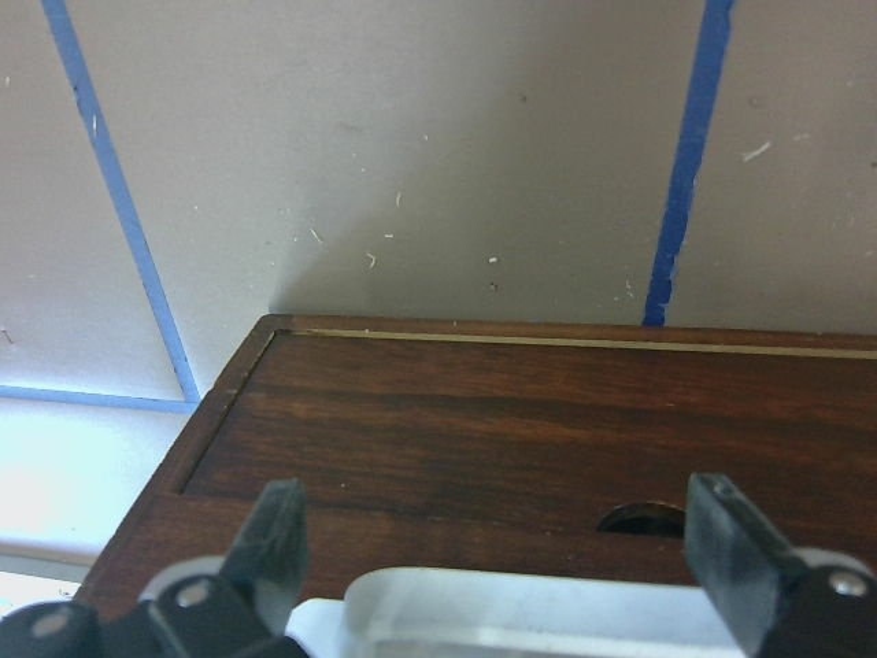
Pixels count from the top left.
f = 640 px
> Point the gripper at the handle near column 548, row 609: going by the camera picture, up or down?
down
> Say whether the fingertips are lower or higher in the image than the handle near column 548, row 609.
higher
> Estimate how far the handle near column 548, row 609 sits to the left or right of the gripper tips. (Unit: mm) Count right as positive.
15
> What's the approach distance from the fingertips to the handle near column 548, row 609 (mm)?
6
